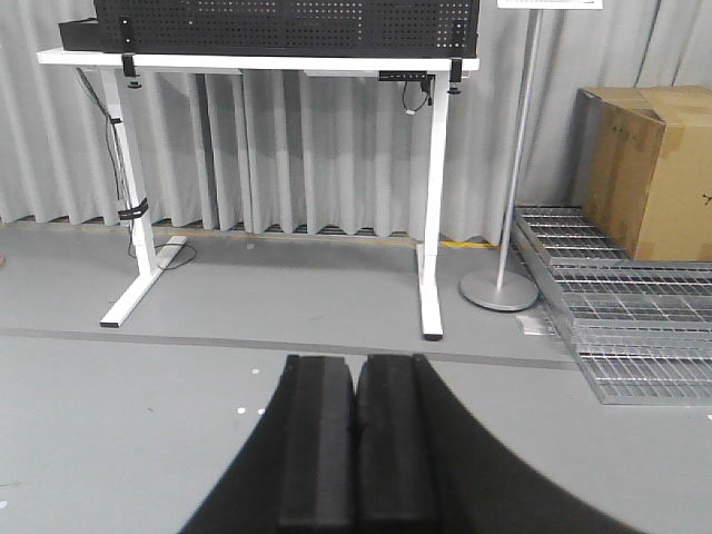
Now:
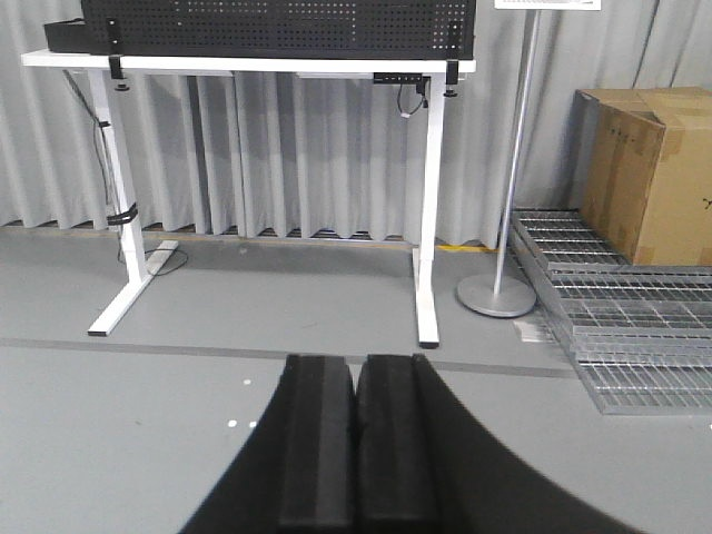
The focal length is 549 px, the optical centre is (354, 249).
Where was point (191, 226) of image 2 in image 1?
[200, 222]
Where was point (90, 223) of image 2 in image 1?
[101, 218]
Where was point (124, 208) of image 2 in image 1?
[134, 203]
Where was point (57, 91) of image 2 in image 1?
[69, 89]
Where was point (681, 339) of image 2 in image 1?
[680, 332]
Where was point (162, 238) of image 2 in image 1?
[172, 233]
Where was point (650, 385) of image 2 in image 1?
[649, 377]
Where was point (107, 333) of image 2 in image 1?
[119, 324]
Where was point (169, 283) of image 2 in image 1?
[179, 276]
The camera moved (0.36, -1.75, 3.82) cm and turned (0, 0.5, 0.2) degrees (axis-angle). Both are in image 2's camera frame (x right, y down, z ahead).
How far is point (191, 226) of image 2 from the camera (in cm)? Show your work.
In image 1: (200, 222)
Lens distortion: small
With the camera's turn undone = (200, 222) rotated by (0, -0.5, -0.2) degrees = (195, 222)
Shift in x = 195 − 191 = 4 px, too small to triangulate
Depth by eye ≈ 246.8 cm
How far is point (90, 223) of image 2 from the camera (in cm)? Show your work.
In image 1: (101, 218)
Lens distortion: small
With the camera's turn undone = (101, 218) rotated by (0, -0.5, -0.2) degrees = (95, 219)
Shift in x = 95 − 90 = 5 px, too small to triangulate
Depth by eye ≈ 249.9 cm
